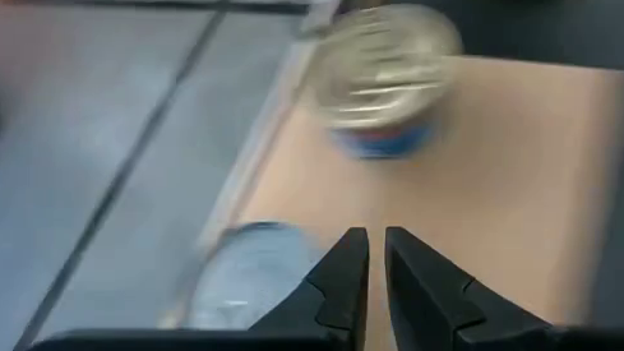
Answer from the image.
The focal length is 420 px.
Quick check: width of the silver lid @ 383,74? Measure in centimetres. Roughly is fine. Around 8 cm across.
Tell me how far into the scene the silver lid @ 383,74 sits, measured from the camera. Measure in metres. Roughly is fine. 0.23 m or so.
